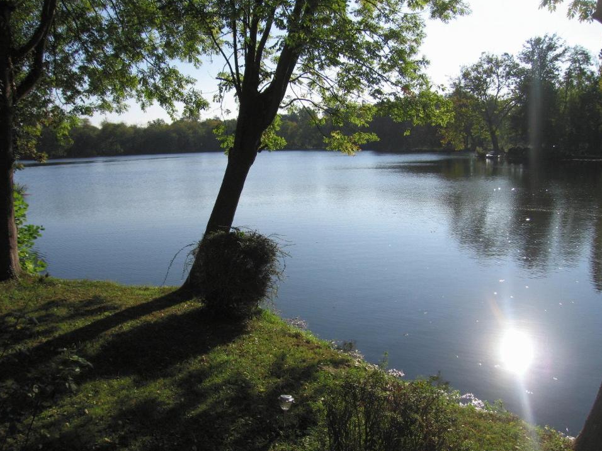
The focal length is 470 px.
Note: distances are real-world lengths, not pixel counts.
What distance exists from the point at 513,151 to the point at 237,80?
59331 millimetres

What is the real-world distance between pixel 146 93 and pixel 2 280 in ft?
16.7

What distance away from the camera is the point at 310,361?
6.05 metres

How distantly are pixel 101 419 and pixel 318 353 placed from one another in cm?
315

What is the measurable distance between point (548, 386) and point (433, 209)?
16.4 m

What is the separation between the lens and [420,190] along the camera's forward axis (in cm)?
3002

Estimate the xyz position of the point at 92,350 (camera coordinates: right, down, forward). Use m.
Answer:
(-2.42, 1.45, 5.45)

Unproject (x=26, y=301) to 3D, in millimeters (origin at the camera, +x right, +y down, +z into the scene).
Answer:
(-4026, 1120, 6912)

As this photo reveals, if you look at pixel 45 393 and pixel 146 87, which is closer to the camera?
pixel 45 393

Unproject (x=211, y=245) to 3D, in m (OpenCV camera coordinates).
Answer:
(-1.31, 0.30, 6.92)

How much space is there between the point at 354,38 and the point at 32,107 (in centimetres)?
737

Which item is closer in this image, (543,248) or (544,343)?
(544,343)

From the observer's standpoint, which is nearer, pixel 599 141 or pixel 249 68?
pixel 249 68

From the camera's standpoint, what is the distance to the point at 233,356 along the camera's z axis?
5834 mm

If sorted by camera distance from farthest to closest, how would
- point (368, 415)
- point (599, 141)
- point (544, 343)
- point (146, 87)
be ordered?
point (599, 141) > point (146, 87) > point (544, 343) > point (368, 415)

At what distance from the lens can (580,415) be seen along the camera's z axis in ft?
20.4

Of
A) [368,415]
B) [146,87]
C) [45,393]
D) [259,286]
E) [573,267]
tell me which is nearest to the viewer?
[45,393]

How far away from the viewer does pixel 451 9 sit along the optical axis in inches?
380

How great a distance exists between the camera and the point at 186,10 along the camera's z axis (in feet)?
26.0

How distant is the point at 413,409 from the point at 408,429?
213 mm

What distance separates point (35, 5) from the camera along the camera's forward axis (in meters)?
9.49

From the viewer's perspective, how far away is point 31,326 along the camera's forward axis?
582cm

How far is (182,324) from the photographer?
6781 mm
